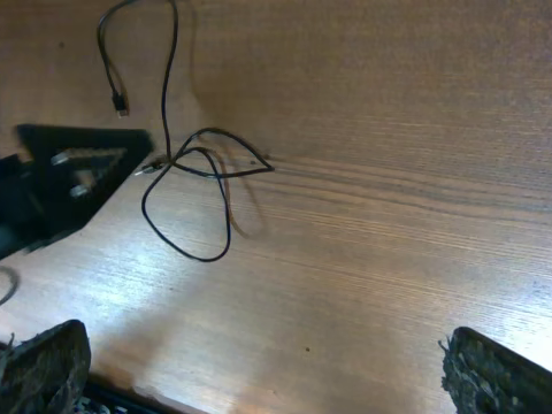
Prompt: From where this photo was taken, how far away is pixel (403, 316)?
Response: 34.3 centimetres

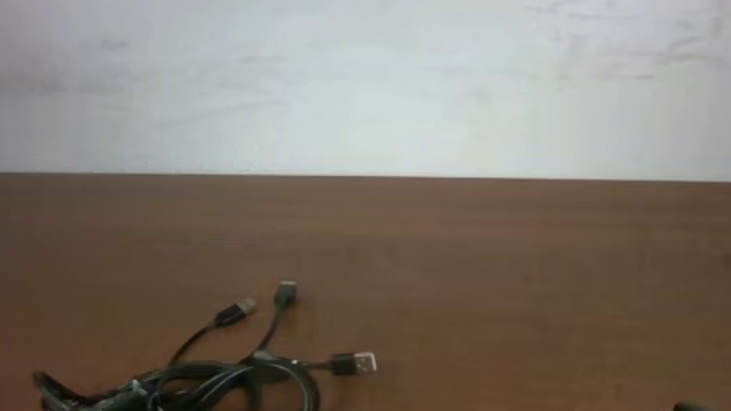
Prompt: From where this photo was taken, how far away is pixel (432, 25)?
Response: 57.2 centimetres

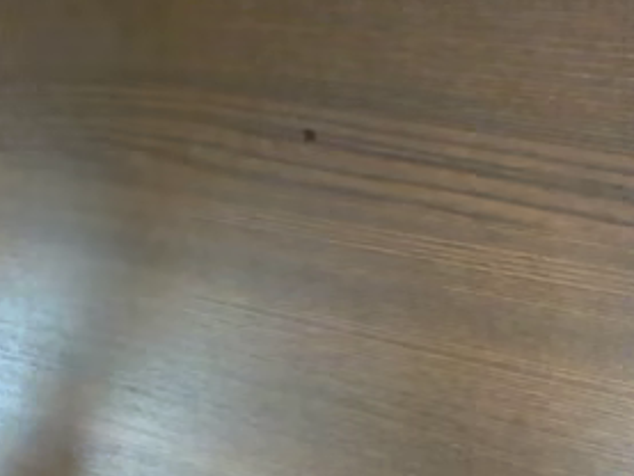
Prompt: From where this photo was taken, how far away is pixel (506, 312)?
Response: 33.3 centimetres

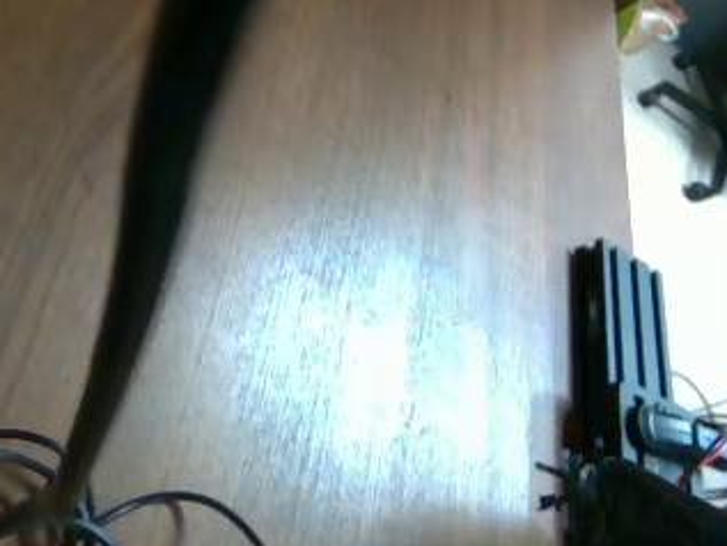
Prompt: From where this photo was taken, how far away is pixel (219, 398)?
Response: 33.4 centimetres

